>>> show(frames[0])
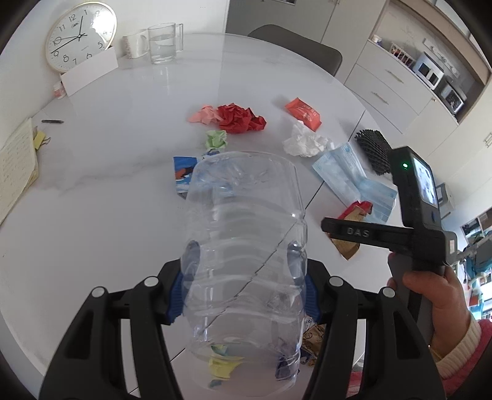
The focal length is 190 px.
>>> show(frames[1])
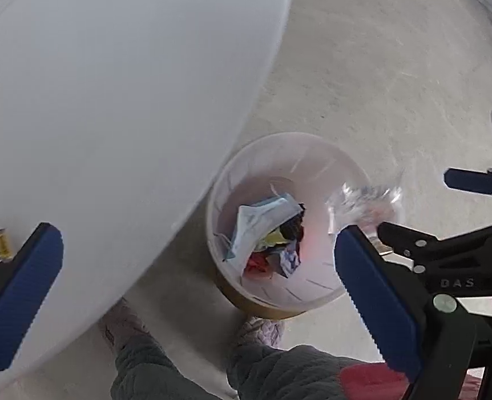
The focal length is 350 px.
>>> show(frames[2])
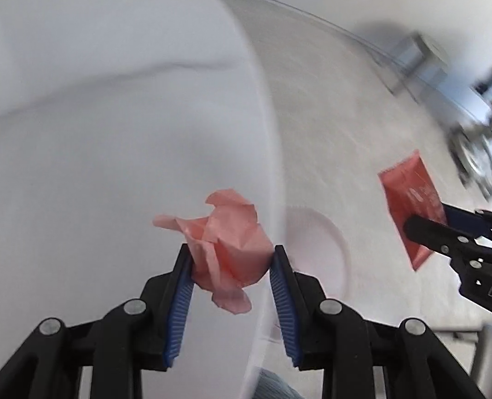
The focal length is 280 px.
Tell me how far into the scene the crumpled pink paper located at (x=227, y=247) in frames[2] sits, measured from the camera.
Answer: 11.3cm
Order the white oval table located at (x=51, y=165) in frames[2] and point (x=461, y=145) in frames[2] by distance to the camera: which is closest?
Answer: The white oval table located at (x=51, y=165) in frames[2]
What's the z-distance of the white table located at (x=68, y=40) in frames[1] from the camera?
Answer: 23.3cm
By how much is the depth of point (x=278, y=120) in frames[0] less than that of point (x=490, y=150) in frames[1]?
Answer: 90.2cm
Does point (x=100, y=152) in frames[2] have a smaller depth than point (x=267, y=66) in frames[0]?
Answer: Yes
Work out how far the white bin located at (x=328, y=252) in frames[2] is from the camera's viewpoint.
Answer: 55.3cm
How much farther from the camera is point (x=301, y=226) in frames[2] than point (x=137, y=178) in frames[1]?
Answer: 33.0cm
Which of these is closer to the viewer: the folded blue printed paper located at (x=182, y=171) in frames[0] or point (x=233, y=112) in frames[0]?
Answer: The folded blue printed paper located at (x=182, y=171) in frames[0]
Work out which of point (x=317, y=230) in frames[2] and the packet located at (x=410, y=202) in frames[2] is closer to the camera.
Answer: The packet located at (x=410, y=202) in frames[2]
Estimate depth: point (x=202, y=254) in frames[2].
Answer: 10.6cm
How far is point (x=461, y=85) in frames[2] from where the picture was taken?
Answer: 175.0cm
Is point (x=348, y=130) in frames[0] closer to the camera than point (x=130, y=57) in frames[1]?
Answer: No
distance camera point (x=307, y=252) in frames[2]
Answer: 60.8cm
